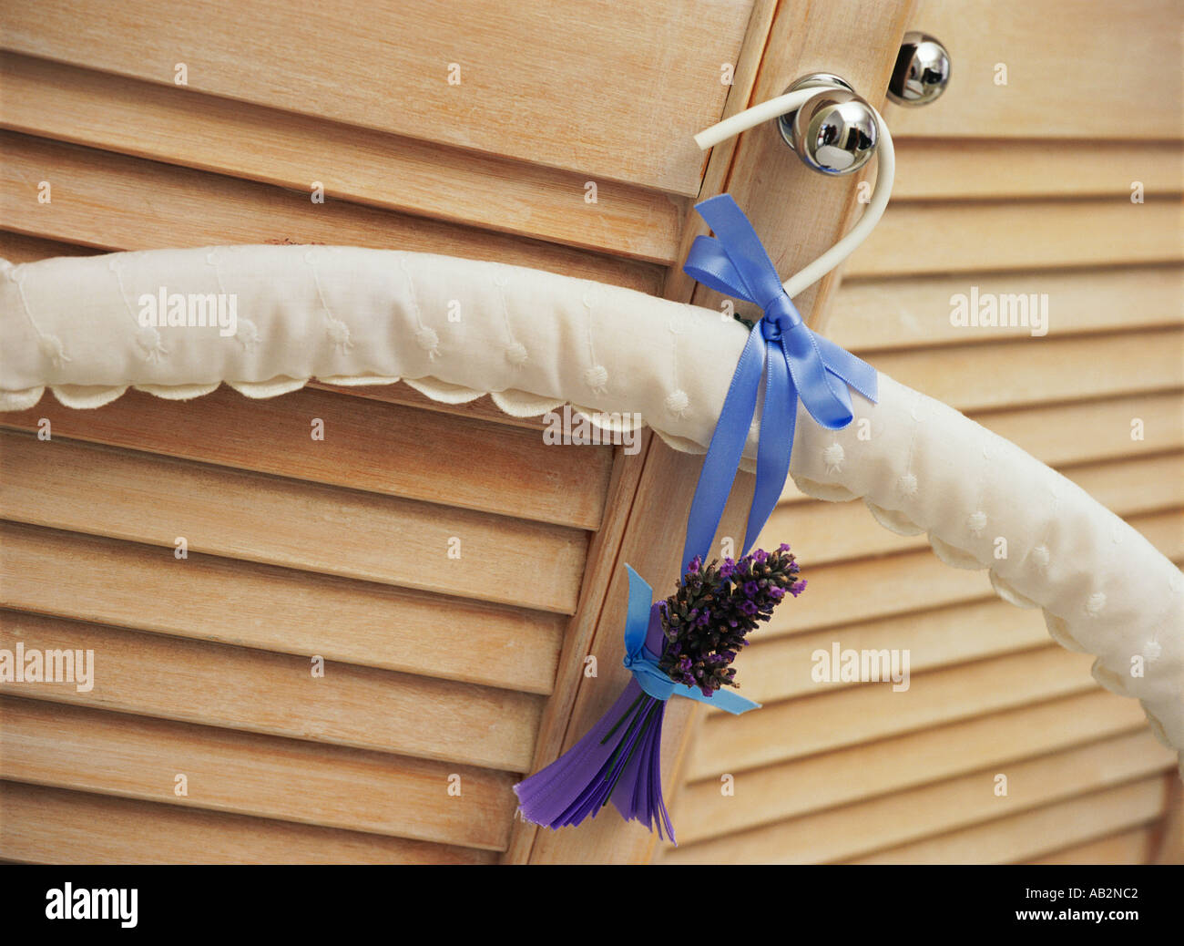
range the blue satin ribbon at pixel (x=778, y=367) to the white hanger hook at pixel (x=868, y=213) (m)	0.059
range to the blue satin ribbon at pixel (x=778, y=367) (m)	0.434
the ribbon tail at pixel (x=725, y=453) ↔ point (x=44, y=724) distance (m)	0.269
